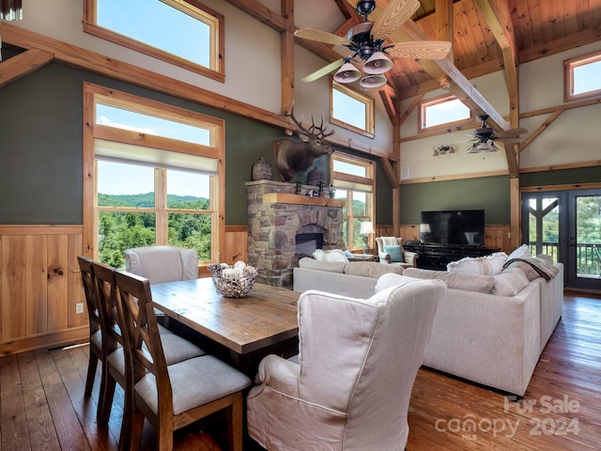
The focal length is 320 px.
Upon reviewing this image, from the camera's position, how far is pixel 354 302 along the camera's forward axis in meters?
1.22

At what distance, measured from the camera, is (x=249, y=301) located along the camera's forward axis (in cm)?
227

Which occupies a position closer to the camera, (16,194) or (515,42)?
(16,194)

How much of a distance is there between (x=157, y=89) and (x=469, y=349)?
4.45 metres

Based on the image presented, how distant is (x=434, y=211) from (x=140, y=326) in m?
7.25

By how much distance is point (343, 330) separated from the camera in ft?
4.08

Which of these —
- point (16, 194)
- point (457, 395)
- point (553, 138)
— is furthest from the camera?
point (553, 138)

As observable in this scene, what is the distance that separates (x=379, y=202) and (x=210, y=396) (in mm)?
7333

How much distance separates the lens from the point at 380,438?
1406 millimetres

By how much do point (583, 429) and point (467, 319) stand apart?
88 cm

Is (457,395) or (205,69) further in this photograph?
(205,69)

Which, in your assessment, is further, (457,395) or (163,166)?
(163,166)

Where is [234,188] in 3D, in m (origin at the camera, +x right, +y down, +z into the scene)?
(-1.04, -0.58, 4.98)

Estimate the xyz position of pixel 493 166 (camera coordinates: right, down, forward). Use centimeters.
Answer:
(441, -134, 722)

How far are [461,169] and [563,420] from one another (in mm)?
6516

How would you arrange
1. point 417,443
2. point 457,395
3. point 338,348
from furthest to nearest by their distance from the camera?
point 457,395 → point 417,443 → point 338,348

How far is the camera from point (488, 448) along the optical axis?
6.02 ft

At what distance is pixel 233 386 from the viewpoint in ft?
5.14

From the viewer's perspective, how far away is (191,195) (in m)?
4.57

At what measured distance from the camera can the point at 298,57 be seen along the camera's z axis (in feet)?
19.7

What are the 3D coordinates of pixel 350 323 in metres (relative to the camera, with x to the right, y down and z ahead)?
(0.19, 0.38, 1.22)

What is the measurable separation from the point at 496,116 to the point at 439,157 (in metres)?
2.32

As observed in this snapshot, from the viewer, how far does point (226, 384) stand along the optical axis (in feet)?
5.12
